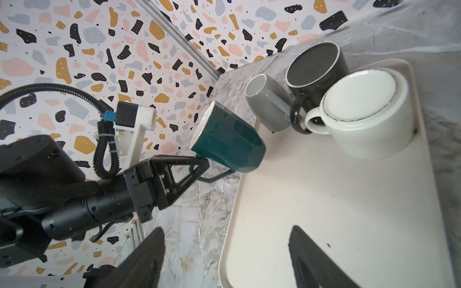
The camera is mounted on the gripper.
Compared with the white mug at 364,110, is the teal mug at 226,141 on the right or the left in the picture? left
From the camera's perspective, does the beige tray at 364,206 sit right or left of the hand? right
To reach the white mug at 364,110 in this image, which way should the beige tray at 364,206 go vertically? up
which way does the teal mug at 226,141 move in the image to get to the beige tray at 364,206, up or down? down
